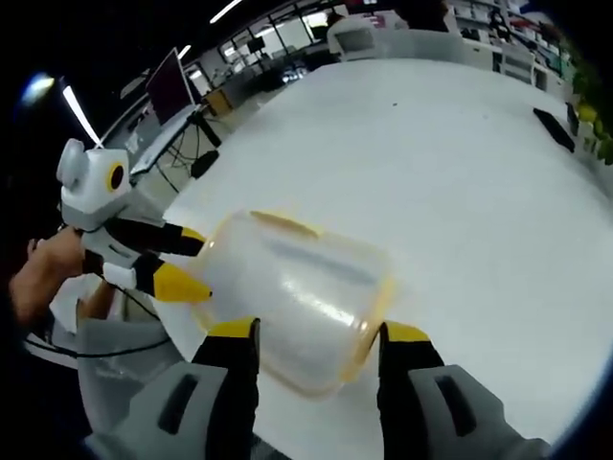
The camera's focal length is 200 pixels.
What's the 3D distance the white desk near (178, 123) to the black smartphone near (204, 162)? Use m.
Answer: 0.210 meters.
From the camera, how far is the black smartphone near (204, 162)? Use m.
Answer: 0.474 meters.
